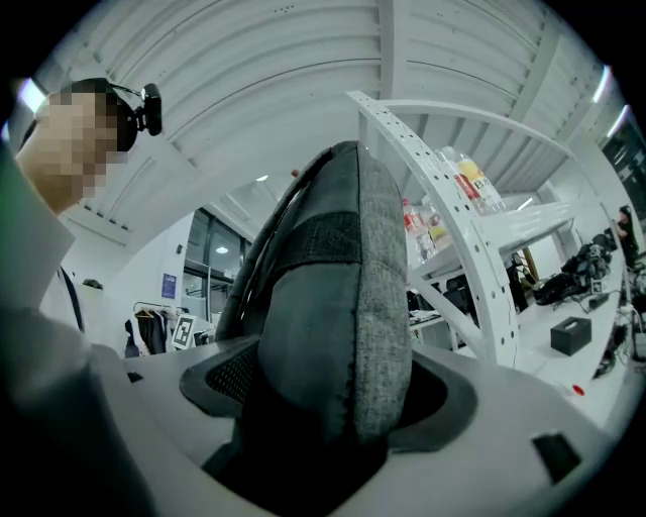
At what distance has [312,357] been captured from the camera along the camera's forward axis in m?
0.064

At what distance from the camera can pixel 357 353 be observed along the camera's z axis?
0.197 ft

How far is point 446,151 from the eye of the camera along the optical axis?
20.8 cm

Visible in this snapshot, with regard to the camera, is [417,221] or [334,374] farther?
[417,221]

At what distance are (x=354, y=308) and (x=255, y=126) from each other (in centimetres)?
149.3

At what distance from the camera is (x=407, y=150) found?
7.94 inches

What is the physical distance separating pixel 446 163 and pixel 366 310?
277 millimetres

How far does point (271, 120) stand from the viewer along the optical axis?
93.6cm

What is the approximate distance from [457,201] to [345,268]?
0.204 m

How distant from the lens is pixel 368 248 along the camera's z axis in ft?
0.256

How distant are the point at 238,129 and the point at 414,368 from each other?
1.564 m

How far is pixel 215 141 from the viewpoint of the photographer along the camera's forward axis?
36.92 inches

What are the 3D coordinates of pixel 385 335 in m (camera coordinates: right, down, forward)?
(0.028, 0.037, 0.063)

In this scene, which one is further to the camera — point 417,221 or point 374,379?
point 417,221

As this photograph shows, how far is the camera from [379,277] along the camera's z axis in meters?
0.073

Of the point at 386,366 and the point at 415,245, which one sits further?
the point at 415,245

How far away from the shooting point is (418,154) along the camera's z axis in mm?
198

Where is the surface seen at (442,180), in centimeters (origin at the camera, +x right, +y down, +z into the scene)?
(16.9, -10.9, 17.3)

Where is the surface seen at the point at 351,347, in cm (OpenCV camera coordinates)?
(1.2, 4.1, 6.2)

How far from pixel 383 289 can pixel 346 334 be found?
0.091ft

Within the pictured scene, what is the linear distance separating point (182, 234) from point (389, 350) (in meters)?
4.226
